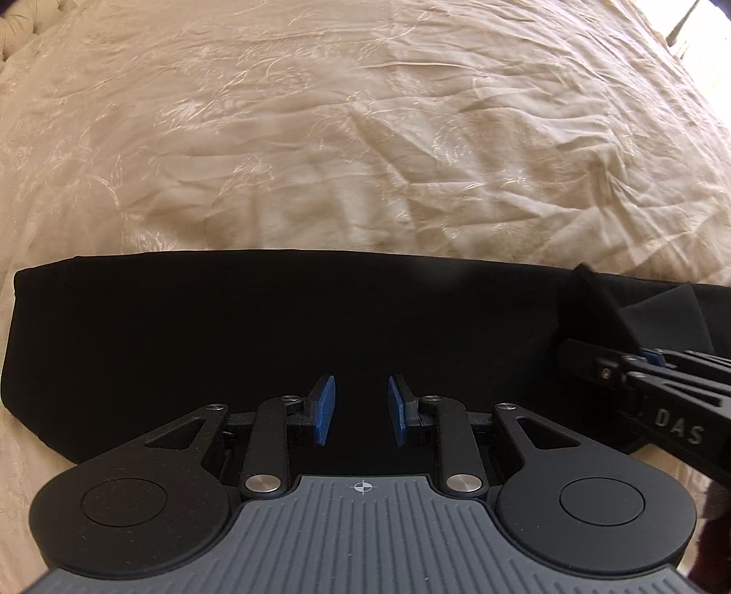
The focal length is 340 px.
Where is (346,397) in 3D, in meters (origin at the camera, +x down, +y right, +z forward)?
(0.052, -0.009, 0.187)

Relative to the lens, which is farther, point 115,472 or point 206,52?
point 206,52

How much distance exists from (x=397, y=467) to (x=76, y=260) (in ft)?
0.937

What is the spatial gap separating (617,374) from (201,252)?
0.834ft

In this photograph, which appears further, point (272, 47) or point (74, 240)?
point (272, 47)

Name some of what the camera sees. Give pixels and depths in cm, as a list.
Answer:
- cream embroidered bedspread [366, 137]: 24.7 cm

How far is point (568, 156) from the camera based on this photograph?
245mm

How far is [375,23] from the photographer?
1.063 ft

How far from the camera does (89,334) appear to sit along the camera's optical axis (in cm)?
19.1

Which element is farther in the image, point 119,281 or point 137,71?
point 137,71

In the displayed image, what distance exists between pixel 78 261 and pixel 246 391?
0.186m

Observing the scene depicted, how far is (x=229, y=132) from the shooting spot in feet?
0.839

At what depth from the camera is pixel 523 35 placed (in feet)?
1.050

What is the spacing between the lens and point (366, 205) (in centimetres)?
23.2

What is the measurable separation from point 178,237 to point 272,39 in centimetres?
29.9

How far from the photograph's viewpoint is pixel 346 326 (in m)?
0.198

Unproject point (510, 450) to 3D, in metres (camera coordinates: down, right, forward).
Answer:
(0.036, 0.037, 0.073)

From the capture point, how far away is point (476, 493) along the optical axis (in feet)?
0.189
